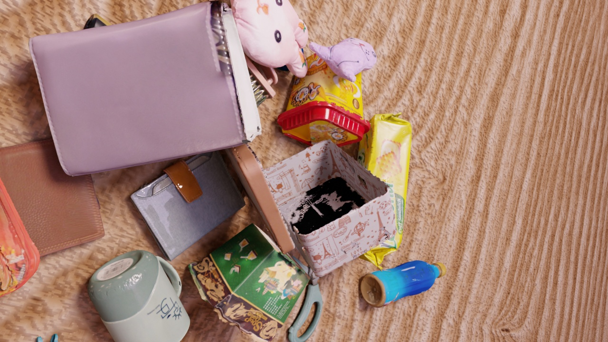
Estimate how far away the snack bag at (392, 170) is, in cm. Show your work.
Opposite edges: (388, 113), (376, 267)
True span ~ 25.1 cm
Apparent span = sqrt((388 - 376)**2 + (267 - 113)**2) = 154 px
Focal length ~ 440 px
Depth = focal length * true span / apparent span = 440 * 25.1 / 154 = 71.7 cm
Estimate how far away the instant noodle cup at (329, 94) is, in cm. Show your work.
Opposite edges: (278, 123), (369, 123)
True span ~ 14.1 cm
Apparent span = 369 - 278 = 91 px
Depth = focal length * true span / apparent span = 440 * 14.1 / 91 = 68.2 cm
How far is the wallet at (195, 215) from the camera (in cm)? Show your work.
Opposite edges: (148, 228), (231, 177)
True span ~ 12.7 cm
Apparent span = sqrt((231 - 148)**2 + (228 - 177)**2) = 97 px
Depth = focal length * true span / apparent span = 440 * 12.7 / 97 = 57.6 cm
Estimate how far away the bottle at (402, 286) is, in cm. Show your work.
Opposite edges: (362, 295), (445, 266)
True span ~ 17.2 cm
Apparent span = sqrt((445 - 362)**2 + (295 - 266)**2) = 88 px
Depth = focal length * true span / apparent span = 440 * 17.2 / 88 = 86.0 cm
